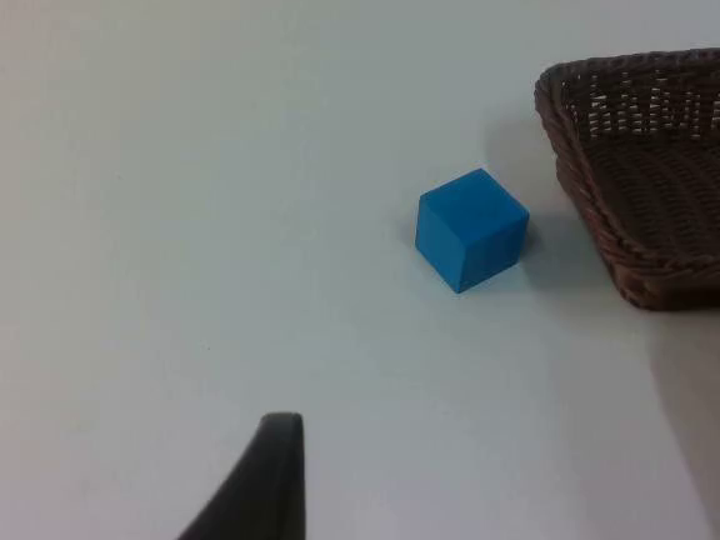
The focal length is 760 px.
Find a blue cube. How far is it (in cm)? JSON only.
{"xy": [471, 221], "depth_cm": 46.2}
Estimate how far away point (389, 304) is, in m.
0.483
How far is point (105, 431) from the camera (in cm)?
43.2
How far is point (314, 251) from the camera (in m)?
0.514
